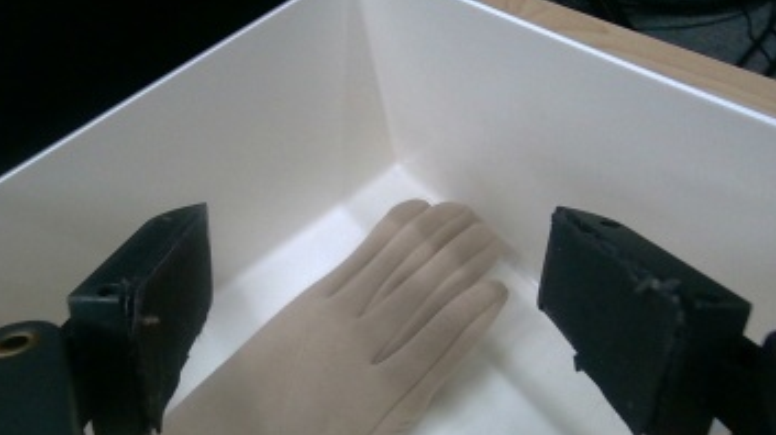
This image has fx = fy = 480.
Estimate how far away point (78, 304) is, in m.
0.065
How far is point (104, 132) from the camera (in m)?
0.209
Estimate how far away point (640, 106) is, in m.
0.139
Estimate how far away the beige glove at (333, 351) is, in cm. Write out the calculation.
Physical size ≈ 7.8 cm
Opposite edges: (291, 304), (406, 431)
Apparent size = √((406 − 291)² + (431 − 304)²) = 171 px
Depth = focal length × physical size / apparent size = 480 × 7.8 / 171 = 21.9 cm
